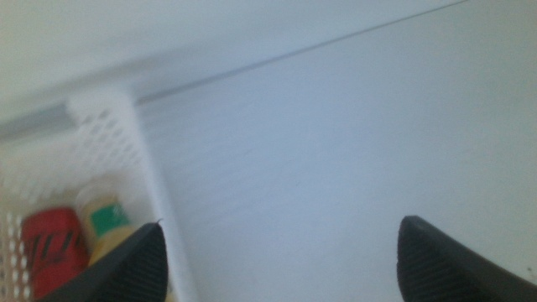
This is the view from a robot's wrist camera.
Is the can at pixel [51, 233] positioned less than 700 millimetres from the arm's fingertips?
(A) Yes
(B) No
A
